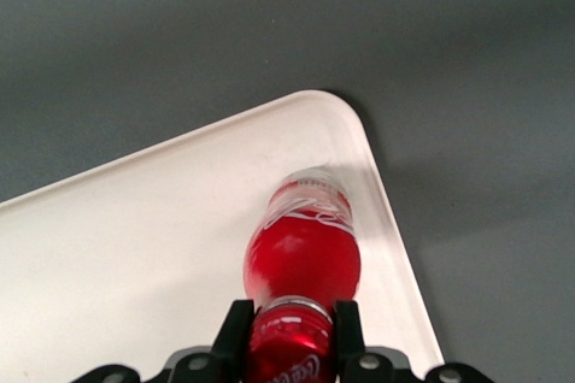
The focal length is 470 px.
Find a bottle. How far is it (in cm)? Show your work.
Location: (303, 257)
Opposite edges: (246, 292), (355, 292)
Span in the image = 355 - 246 = 109 px
True span ≈ 4.2 cm
Depth = focal length · true span / span in the image = 470 · 4.2 / 109 = 18.1 cm
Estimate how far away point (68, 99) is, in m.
0.315
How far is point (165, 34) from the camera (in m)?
0.304
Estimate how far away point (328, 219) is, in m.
0.201
